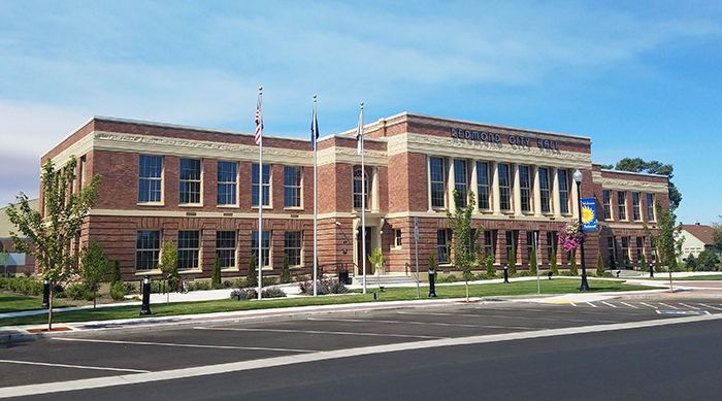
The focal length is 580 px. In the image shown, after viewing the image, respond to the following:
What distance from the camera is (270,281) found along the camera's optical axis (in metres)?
36.8

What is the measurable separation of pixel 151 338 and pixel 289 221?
976 inches

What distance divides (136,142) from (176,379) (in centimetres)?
2755

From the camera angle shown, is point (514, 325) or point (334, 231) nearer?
point (514, 325)

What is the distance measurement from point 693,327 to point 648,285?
1973cm

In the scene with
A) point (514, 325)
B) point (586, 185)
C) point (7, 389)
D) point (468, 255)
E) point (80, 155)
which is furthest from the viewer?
point (586, 185)

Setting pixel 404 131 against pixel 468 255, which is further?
pixel 404 131

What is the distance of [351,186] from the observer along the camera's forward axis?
40.5 m

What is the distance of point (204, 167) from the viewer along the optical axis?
3700 cm

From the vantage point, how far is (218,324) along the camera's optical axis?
18000 mm

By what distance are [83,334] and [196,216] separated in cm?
2052

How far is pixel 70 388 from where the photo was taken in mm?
9219

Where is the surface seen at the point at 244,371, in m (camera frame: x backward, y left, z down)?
(-10.35, 2.05, 3.03)

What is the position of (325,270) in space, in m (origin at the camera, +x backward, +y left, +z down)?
(-39.41, 2.40, 4.73)

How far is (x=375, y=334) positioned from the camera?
15.1 m

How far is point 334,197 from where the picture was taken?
3966 centimetres

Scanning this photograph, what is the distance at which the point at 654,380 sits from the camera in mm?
8734

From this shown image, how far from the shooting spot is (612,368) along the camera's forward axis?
32.0 ft

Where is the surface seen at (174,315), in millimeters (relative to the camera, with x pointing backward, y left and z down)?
(-19672, 6262, 3886)

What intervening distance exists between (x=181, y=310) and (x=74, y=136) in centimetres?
2045

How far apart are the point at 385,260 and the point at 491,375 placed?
103ft

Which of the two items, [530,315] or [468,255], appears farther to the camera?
[468,255]

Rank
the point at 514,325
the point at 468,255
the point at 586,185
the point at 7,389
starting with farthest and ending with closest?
1. the point at 586,185
2. the point at 468,255
3. the point at 514,325
4. the point at 7,389
